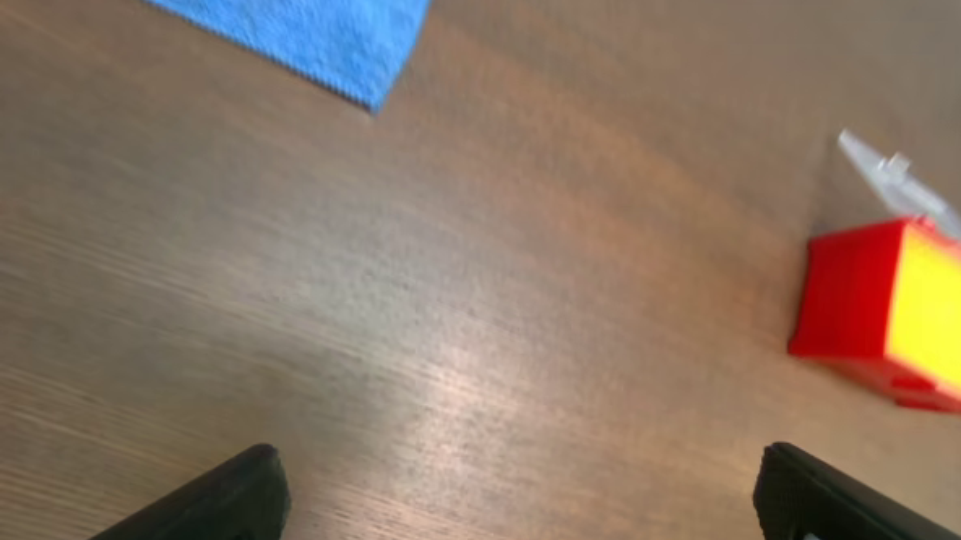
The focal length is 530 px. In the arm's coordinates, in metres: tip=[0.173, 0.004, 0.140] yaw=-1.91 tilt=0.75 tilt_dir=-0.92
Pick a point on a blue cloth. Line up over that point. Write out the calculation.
Blue cloth: at (301, 31)
Going straight down, the gripper lands at: (373, 403)
Error right in the image: about -0.044 m
Error up in the image: about 0.169 m
Image right, in the arm's axes = (cos(yaw), sin(yaw)) = (cos(-1.91), sin(-1.91)) = (-0.333, -0.943)
Image up, in the arm's axes = (-sin(yaw), cos(yaw)) = (0.943, -0.333)
Move = error right * image right + error up * image up = -0.044 * (-0.333, -0.943) + 0.169 * (0.943, -0.333) = (0.174, -0.015) m
Target = tip + move = (0.173, 0.004) + (0.174, -0.015) = (0.347, -0.011) m
Distance to move = sqrt(0.174^2 + (-0.015)^2) = 0.175 m
Already lined up (within 0.02 m)? 0.175 >= 0.02, so no
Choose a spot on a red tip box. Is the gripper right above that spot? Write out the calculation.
Red tip box: at (909, 317)
Going straight down, the gripper lands at: (373, 403)
Error right in the image: about 0.290 m
Error up in the image: about 0.050 m
Image right, in the arm's axes = (cos(yaw), sin(yaw)) = (cos(-1.91), sin(-1.91)) = (-0.333, -0.943)
Image up, in the arm's axes = (-sin(yaw), cos(yaw)) = (0.943, -0.333)
Move = error right * image right + error up * image up = 0.290 * (-0.333, -0.943) + 0.050 * (0.943, -0.333) = (-0.049, -0.290) m
Target = tip + move = (0.173, 0.004) + (-0.049, -0.290) = (0.124, -0.286) m
Distance to move = sqrt((-0.049)^2 + (-0.290)^2) = 0.294 m
Lined up (within 0.02 m)? 0.294 >= 0.02, so no
